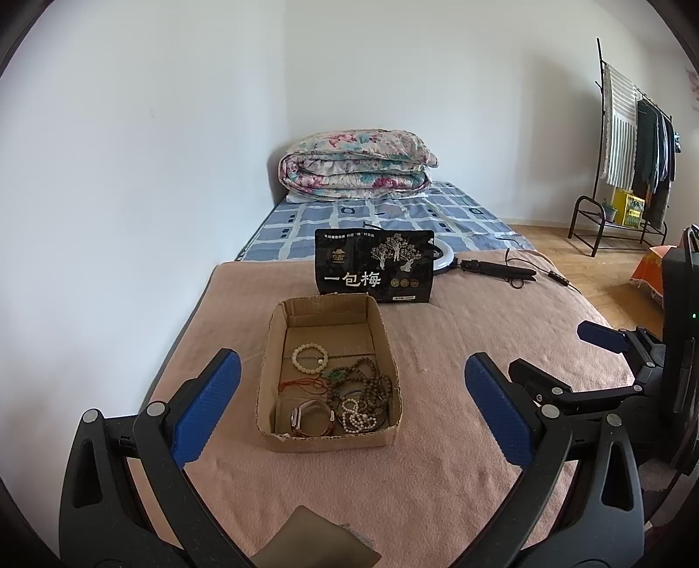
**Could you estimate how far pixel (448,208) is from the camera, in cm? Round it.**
115 cm

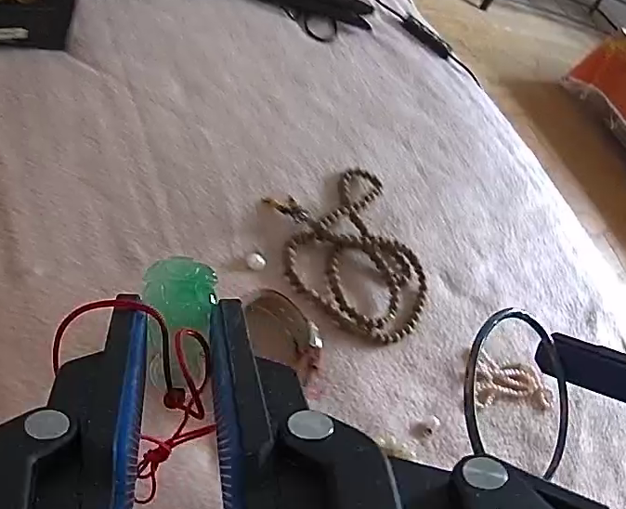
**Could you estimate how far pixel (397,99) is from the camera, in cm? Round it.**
51 cm

